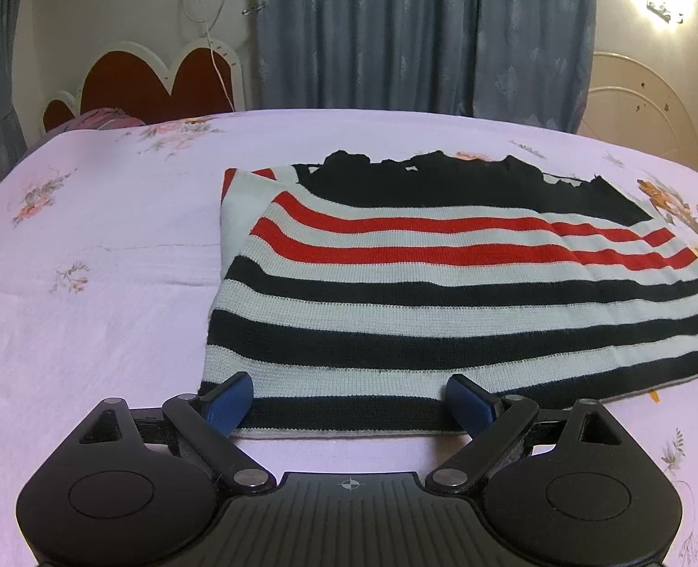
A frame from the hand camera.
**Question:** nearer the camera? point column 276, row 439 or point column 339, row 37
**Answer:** Point column 276, row 439.

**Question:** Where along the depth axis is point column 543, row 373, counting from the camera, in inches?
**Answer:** 6.0 inches.

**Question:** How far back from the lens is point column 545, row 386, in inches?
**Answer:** 5.7 inches.

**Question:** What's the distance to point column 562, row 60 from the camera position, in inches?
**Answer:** 44.5 inches.

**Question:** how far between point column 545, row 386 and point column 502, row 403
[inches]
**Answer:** 2.8 inches.

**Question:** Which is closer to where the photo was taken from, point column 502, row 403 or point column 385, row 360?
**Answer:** Point column 502, row 403.

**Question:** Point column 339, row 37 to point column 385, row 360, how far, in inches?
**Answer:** 60.5 inches.

